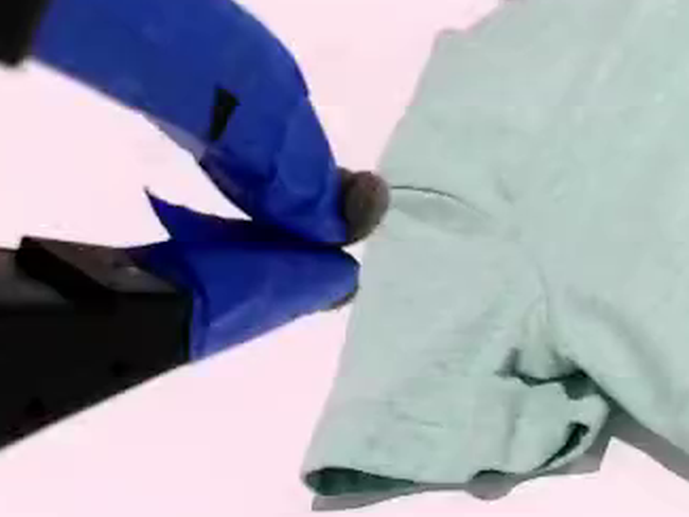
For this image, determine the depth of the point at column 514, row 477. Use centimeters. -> 17.4 cm
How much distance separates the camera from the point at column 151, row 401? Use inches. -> 9.4 in
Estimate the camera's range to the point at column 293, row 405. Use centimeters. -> 21.6 cm
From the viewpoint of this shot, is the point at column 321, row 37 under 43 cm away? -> yes
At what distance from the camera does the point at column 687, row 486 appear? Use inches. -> 6.1 in
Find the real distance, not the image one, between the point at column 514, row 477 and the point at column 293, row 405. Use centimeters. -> 6.2 cm
